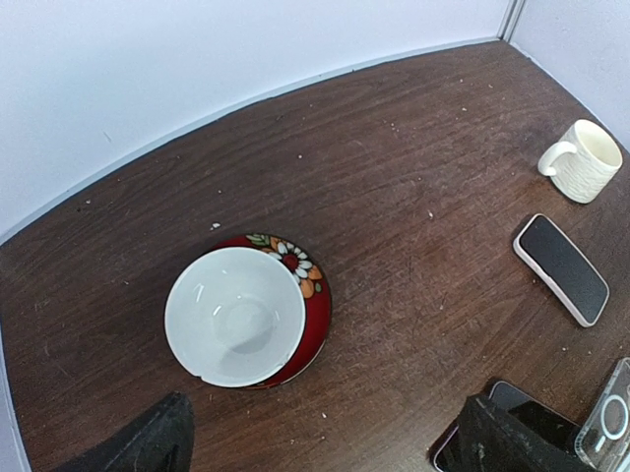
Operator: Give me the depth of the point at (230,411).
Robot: Roughly 11.0 in
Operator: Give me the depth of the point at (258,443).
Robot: Roughly 10.5 in
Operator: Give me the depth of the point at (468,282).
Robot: Roughly 13.4 in
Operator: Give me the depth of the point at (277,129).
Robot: Roughly 17.3 in
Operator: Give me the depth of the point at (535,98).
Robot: Roughly 19.8 in
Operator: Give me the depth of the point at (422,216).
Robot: Roughly 14.9 in
